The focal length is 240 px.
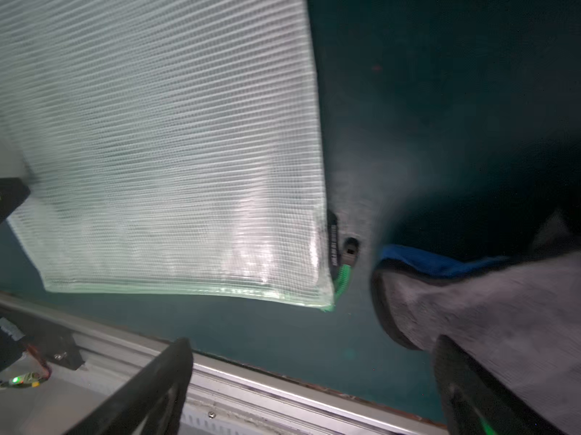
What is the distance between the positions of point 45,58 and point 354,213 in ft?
0.824

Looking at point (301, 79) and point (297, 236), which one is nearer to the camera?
point (301, 79)

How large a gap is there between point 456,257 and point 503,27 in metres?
0.124

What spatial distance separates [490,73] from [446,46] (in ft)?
0.089

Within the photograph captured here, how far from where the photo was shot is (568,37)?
0.110 metres

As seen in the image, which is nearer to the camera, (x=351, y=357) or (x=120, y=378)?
(x=351, y=357)

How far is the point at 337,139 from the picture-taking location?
0.155m

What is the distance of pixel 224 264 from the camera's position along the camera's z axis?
218 mm

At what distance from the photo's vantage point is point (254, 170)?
0.579 ft

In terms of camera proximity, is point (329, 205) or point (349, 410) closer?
point (329, 205)

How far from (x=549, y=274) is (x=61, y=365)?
0.536 m

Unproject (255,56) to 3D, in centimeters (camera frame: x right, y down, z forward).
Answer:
(-2.1, -9.1, 14.9)

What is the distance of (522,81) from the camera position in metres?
0.121

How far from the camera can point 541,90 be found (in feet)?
0.393

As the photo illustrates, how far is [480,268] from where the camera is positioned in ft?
0.423

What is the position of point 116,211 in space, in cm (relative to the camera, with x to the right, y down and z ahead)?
(-15.6, -0.5, 22.8)

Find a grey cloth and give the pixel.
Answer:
[519,319]

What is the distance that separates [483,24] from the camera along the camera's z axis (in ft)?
0.381
